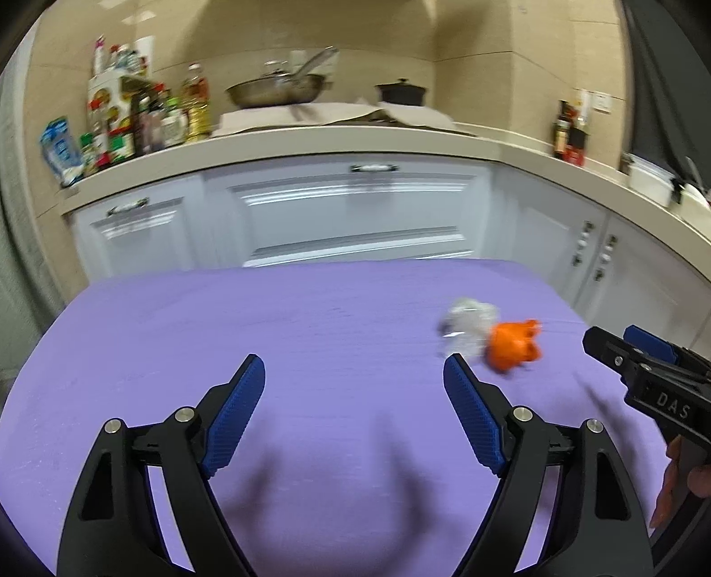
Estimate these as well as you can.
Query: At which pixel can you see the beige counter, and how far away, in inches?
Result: <335, 136>, 21.5 inches
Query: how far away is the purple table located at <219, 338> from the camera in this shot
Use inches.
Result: The purple table located at <219, 338> is at a depth of 10.0 inches.
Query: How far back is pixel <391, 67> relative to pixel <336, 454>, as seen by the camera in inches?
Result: The range offset of pixel <391, 67> beyond pixel <336, 454> is 30.1 inches.
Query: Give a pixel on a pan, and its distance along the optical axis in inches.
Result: <275, 89>, 23.3 inches
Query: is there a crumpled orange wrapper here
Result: yes
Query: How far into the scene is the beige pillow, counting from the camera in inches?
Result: I can't see the beige pillow here.
